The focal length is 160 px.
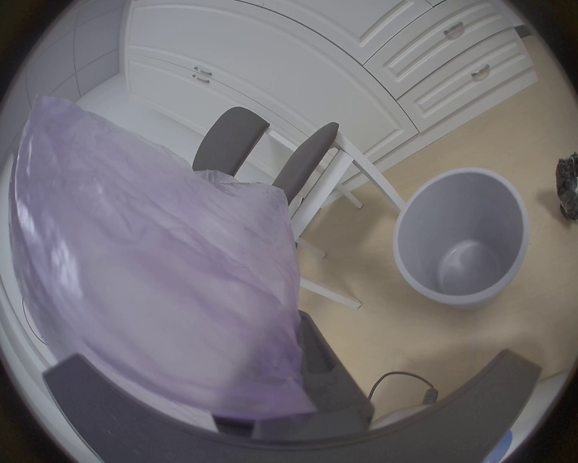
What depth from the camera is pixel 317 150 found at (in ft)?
0.930

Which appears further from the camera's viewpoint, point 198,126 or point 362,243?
point 198,126

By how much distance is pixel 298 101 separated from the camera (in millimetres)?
560

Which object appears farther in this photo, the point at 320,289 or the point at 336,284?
the point at 336,284

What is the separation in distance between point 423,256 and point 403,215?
0.118 m

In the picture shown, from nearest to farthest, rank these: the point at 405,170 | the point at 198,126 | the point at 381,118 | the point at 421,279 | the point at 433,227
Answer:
1. the point at 421,279
2. the point at 433,227
3. the point at 381,118
4. the point at 405,170
5. the point at 198,126

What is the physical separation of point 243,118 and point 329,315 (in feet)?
2.890

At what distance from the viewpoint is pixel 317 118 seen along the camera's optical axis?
1.995 ft

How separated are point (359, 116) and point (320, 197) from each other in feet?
1.681

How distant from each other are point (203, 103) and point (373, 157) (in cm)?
96.0

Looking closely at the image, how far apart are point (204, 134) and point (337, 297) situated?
115.7 centimetres

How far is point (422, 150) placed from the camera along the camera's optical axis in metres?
0.529

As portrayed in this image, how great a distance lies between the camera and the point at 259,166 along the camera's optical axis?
97.0 centimetres

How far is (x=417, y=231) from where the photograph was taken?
270 millimetres

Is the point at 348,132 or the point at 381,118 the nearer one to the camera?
the point at 381,118

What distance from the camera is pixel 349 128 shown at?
598 millimetres

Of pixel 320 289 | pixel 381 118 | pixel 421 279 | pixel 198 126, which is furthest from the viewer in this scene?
pixel 198 126

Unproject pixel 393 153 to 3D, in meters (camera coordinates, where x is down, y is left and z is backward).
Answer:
(-0.381, -0.504, -0.620)

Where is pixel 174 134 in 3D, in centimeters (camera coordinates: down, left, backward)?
(-66.1, 77.8, -80.4)

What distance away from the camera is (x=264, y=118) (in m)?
0.670

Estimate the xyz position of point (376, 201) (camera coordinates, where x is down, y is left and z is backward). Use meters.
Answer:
(-0.146, -0.423, -0.684)

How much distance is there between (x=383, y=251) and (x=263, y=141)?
80.7 cm

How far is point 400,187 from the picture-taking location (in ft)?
1.915
